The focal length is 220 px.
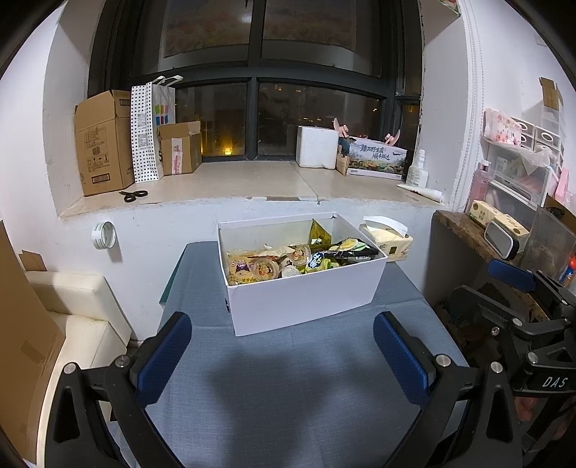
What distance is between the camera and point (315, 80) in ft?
2.633

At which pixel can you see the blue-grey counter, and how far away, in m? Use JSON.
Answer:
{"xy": [288, 388], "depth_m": 0.276}

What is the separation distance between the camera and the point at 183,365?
288 mm

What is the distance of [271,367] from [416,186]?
838 millimetres

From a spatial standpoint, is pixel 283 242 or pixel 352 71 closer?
pixel 283 242

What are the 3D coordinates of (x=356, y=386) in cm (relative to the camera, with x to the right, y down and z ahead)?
(11.1, 20.8, 27.8)

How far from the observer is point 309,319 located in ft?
1.259

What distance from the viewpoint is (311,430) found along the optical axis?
0.220 meters

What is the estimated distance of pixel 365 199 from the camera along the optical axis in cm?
61.2

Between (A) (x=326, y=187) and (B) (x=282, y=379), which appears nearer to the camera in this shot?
(B) (x=282, y=379)

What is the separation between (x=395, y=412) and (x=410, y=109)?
120.3cm

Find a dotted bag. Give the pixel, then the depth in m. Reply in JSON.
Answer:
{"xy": [151, 133], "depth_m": 0.614}

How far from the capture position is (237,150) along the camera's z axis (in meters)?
0.987

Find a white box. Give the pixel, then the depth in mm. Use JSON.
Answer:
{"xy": [305, 298], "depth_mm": 346}

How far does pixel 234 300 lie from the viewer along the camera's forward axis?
30.2 centimetres

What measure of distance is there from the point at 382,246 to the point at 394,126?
83.1 cm

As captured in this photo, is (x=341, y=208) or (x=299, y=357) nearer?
(x=299, y=357)

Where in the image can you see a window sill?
[252, 184]

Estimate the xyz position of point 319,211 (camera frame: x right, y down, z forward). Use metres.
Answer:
(0.099, -0.107, 0.606)

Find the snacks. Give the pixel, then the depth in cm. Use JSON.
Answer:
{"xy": [288, 260], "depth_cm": 41.4}

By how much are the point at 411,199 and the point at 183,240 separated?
0.753 metres

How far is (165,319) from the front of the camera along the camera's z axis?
1.200 ft

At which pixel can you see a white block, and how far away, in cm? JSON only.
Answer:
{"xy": [316, 146], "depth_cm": 84.2}
